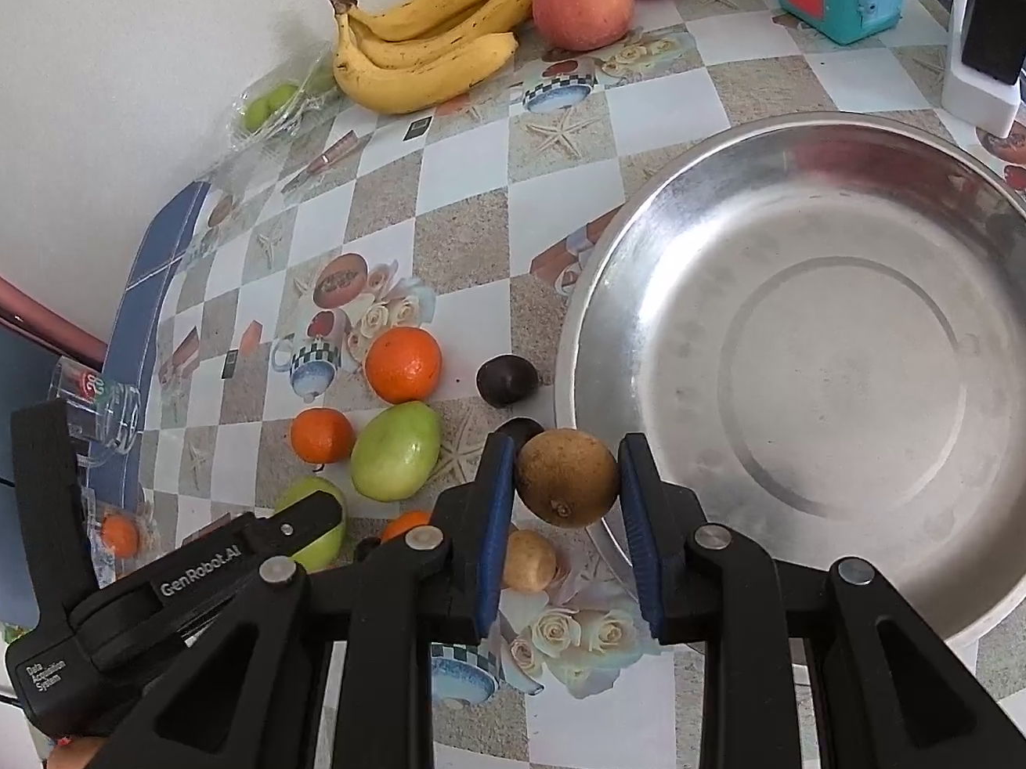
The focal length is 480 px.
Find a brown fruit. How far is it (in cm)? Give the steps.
Location: (568, 478)
Edges: (566, 427), (566, 528)
Size in the image = 528 − 427 = 101 px
Physical size ≈ 2.5 cm
Distance = focal length × physical size ÷ size in the image = 480 × 2.5 ÷ 101 = 11.9 cm
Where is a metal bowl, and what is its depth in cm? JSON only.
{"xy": [831, 366], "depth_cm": 17.9}
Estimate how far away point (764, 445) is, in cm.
17.8
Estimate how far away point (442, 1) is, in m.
0.315
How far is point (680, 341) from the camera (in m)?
0.207
